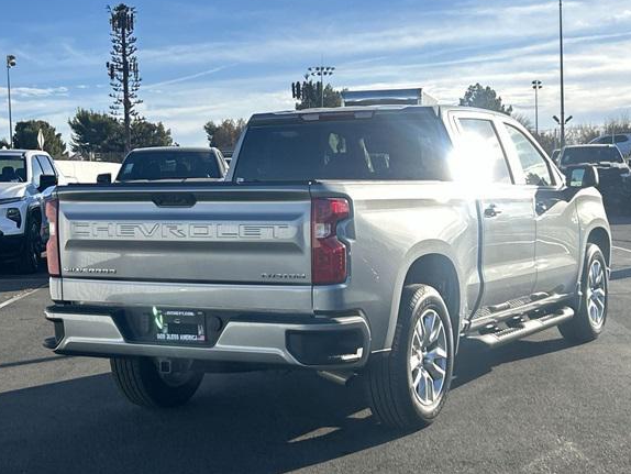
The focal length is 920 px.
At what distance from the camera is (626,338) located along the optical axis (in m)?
8.39

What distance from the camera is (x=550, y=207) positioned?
24.7 feet

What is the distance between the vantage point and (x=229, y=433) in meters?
5.61

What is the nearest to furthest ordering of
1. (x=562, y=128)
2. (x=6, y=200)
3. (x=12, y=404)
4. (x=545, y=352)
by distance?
(x=12, y=404) → (x=545, y=352) → (x=6, y=200) → (x=562, y=128)

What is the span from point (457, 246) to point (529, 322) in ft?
5.10

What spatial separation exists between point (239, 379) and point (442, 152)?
2.34m

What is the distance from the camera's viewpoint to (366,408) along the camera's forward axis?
20.1 feet

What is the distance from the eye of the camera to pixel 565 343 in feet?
27.0

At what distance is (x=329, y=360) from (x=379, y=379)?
60cm

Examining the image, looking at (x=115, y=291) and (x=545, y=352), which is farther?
(x=545, y=352)

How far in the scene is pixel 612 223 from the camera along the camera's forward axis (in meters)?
23.9

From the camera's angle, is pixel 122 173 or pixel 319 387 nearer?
pixel 319 387

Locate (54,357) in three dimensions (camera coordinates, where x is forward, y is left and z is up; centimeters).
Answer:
(804, 228, -106)

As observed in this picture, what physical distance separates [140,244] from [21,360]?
131 inches

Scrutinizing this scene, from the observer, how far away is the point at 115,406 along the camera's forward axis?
632 centimetres

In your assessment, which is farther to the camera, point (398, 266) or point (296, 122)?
point (296, 122)

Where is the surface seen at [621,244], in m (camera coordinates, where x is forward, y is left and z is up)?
(17.99, -6.00, -0.15)

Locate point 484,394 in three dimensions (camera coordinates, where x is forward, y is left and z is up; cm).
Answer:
(644, -118, -110)

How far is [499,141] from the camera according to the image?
7.21 meters

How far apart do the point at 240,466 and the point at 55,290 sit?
1.55 metres

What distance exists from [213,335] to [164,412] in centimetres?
138

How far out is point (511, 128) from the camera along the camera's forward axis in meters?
7.56

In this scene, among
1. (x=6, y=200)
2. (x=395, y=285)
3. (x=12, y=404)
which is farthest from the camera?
(x=6, y=200)
